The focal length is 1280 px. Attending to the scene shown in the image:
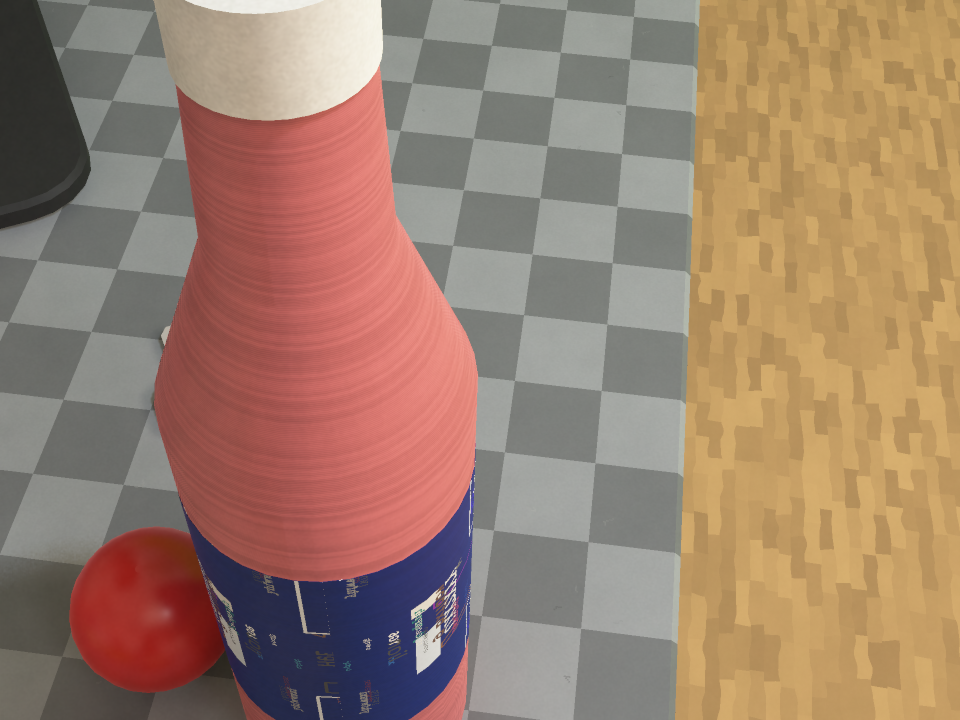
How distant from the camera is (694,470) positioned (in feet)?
3.693

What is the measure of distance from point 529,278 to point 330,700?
0.645 ft

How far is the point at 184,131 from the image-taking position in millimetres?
182

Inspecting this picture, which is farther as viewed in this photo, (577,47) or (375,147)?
(577,47)

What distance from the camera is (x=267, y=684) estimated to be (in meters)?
0.283

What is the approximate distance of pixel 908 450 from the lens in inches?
45.05

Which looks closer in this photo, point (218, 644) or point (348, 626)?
point (348, 626)

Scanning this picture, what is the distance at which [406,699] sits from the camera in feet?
0.952

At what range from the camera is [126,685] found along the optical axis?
0.324m

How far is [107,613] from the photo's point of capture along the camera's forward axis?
1.036 feet

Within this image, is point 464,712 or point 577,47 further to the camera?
point 577,47

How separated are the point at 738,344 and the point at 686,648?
1.064 feet

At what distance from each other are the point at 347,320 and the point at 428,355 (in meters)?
0.021

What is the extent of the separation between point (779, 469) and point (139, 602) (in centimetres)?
88.6

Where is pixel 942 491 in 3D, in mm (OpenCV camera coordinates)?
(405, 115, 1118)

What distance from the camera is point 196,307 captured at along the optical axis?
0.208m

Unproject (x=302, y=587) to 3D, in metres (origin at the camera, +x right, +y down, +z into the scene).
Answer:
(-0.033, 0.043, 0.239)
